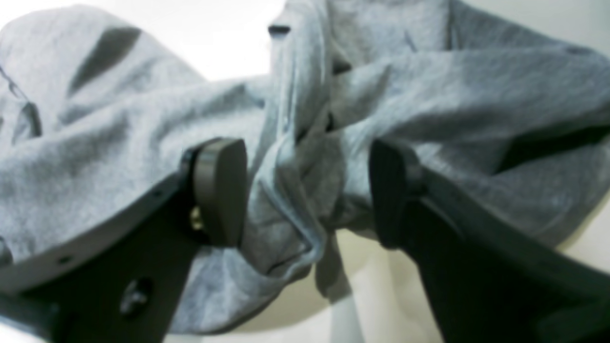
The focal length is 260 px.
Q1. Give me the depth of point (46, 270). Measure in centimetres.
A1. 4.7 centimetres

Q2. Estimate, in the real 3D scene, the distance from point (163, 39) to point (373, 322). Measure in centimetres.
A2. 27.0 centimetres

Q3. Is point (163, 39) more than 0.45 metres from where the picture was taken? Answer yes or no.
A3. no

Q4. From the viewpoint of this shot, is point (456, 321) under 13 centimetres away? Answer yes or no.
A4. yes

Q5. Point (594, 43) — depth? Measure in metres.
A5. 0.161 metres

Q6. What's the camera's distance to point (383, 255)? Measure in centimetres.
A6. 15.4 centimetres

